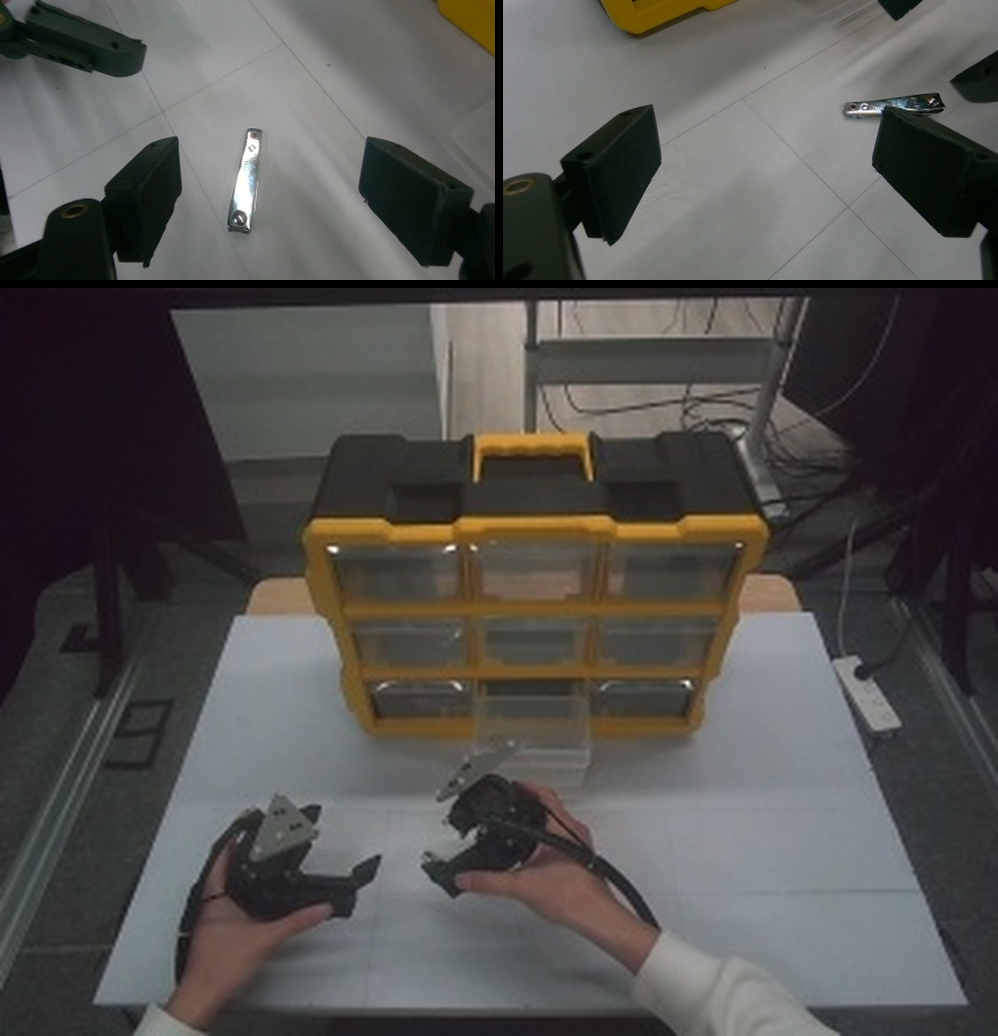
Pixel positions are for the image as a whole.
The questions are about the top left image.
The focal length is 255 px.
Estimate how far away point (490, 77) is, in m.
0.15
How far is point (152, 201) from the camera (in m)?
0.07
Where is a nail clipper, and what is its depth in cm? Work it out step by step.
Pixel: (246, 180)
Edge pixels: (237, 231), (258, 130)
Size in pixels = sqrt((258 - 237)^2 + (231 - 130)^2) = 103 px
True size: about 5.7 cm
Distance = focal length * true size / size in pixels = 255 * 5.7 / 103 = 14.1 cm
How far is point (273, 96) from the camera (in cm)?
15.8
